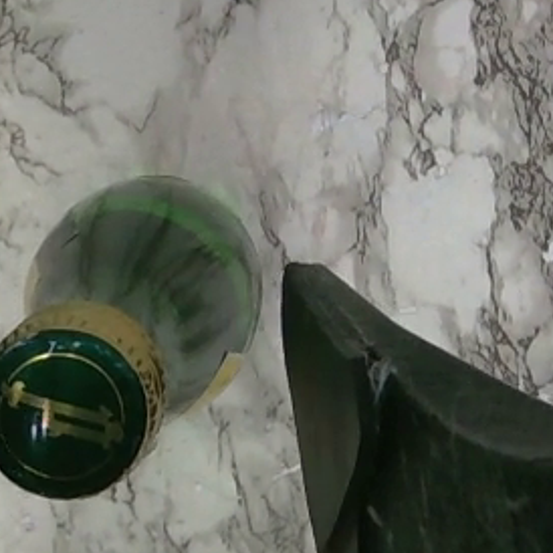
How far should the jaws open to grab the cap at (71, 398)? Measure in inches. Leave out the unit. 1.1
Can you measure the green bottle at (182, 265) to the cap at (71, 398)? Measure in inches. Leave out the unit. 2.6
Work out how far the cap at (71, 398) is from the camera's viewpoint. Measure in inches. Leave out the unit. 4.4
